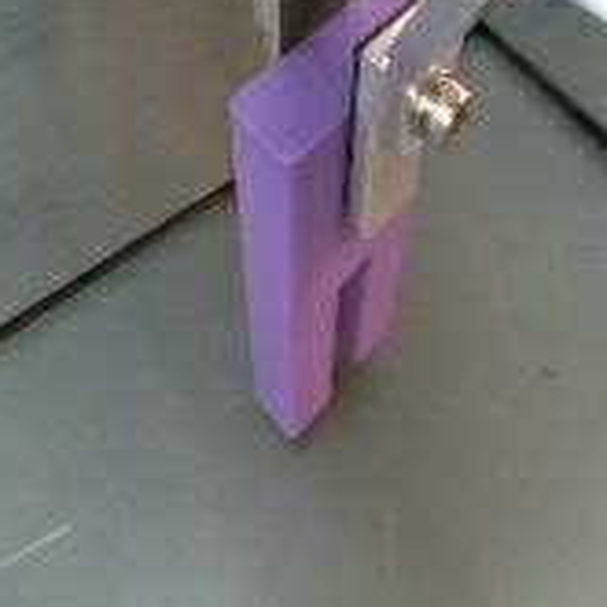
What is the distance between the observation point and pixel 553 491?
8.07 inches

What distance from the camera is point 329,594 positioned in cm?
19.1

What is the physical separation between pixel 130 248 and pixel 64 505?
3.49 inches

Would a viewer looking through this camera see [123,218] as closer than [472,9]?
No

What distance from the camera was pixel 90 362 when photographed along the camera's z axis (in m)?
0.230

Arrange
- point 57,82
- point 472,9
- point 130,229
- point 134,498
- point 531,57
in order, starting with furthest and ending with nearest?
1. point 531,57
2. point 130,229
3. point 57,82
4. point 134,498
5. point 472,9

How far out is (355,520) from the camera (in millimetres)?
202

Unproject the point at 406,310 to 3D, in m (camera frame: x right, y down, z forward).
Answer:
(0.043, 0.002, 0.240)

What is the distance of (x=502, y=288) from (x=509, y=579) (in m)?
0.091

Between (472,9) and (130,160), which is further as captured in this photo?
(130,160)

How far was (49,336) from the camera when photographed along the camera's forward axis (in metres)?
0.235

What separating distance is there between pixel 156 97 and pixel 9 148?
0.060m

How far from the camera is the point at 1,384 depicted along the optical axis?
0.226 metres

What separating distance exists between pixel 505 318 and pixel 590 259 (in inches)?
1.89

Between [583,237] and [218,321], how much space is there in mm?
163

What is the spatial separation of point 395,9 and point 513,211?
140mm

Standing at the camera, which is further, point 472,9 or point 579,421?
point 579,421

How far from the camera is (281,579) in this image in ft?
0.633

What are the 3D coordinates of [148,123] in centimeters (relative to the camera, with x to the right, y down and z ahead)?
(-6.6, -5.8, 24.4)

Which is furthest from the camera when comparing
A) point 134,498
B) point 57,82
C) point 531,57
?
point 531,57

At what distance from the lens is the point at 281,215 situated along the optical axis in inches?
5.40

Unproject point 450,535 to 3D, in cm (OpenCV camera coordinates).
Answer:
(5.0, 5.9, 19.9)

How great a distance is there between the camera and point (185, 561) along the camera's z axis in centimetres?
19.6
